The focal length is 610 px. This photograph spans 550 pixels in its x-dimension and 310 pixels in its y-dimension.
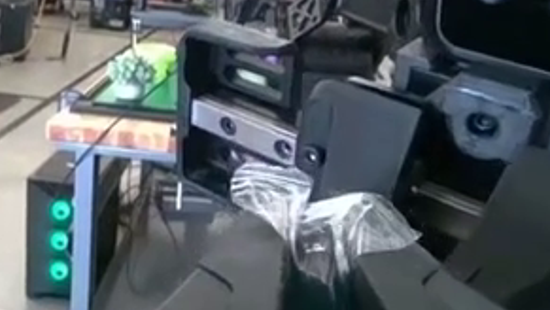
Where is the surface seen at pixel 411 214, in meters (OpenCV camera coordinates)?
(0.034, 0.015, 0.155)

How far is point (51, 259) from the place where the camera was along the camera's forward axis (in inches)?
85.26

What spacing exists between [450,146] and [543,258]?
1.73 inches

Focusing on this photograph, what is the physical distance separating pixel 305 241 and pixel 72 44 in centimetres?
631.2

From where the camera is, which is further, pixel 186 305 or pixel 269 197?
pixel 269 197

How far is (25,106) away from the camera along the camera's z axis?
175.78 inches

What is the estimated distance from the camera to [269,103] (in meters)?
0.188

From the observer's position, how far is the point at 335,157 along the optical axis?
0.146 meters

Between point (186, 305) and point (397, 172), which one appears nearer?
point (186, 305)

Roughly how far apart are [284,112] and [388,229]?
10.2cm

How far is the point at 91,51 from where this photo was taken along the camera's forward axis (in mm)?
5856

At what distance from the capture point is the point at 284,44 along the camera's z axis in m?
0.179

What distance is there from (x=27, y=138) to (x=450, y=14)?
402.2cm

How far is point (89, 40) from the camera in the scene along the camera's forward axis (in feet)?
19.844

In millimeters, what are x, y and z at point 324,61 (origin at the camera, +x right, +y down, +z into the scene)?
(15, -29, 189)

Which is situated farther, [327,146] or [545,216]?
[327,146]

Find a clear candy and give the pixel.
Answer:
(322, 222)

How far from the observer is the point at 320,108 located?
0.150m
